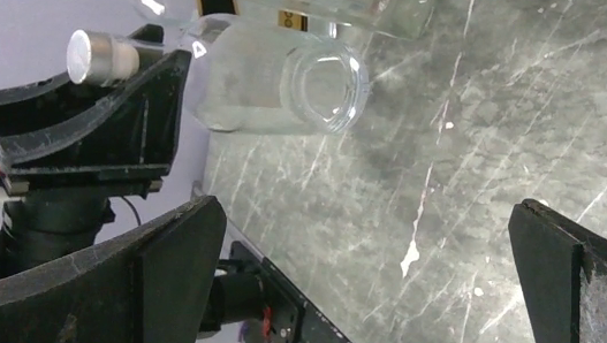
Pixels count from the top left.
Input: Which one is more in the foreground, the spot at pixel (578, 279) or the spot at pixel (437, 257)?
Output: the spot at pixel (578, 279)
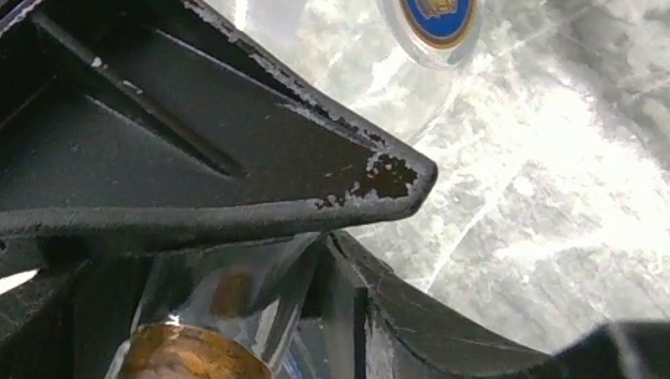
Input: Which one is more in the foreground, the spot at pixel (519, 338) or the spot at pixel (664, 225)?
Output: the spot at pixel (664, 225)
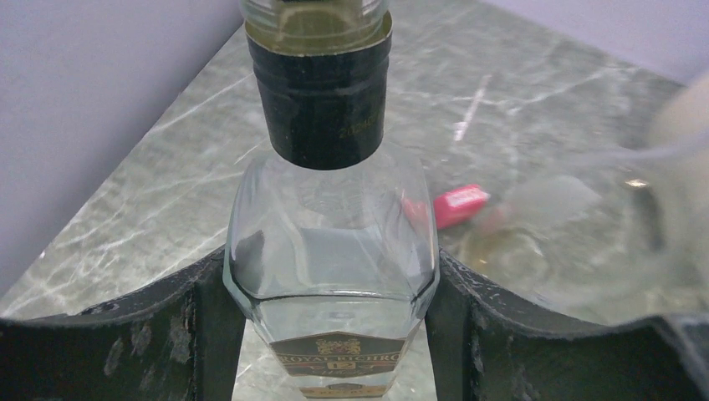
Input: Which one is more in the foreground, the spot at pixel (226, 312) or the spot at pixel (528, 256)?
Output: the spot at pixel (226, 312)
